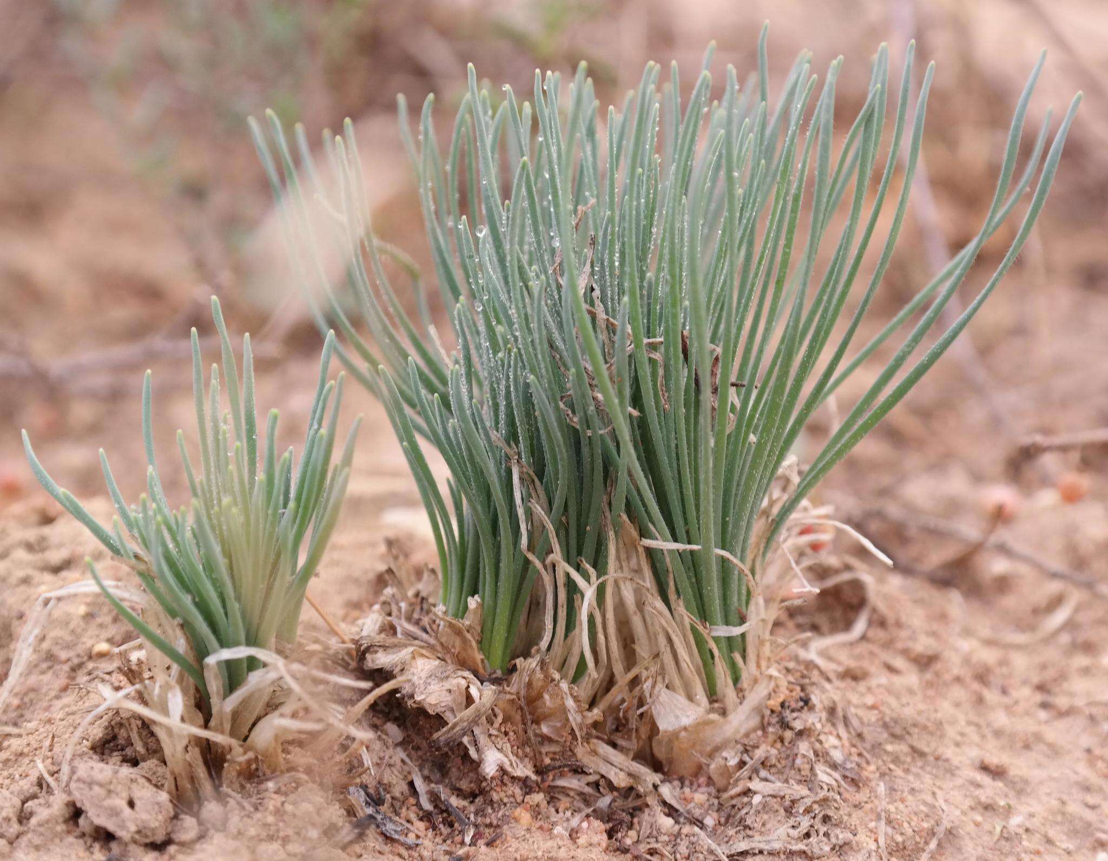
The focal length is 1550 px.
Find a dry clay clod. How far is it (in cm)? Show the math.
Location: (122, 802)
Opposite edges: (73, 774), (170, 830)
Size in pixels = sqrt((170 - 73)^2 + (830 - 774)^2) = 112 px
True size ≈ 1.6 cm
Distance from the camera = focal length * true size / size in pixels = 1550 * 1.6 / 112 = 22.1 cm
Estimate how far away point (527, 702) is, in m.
0.249
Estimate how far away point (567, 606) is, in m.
0.253
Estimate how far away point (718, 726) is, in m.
0.251
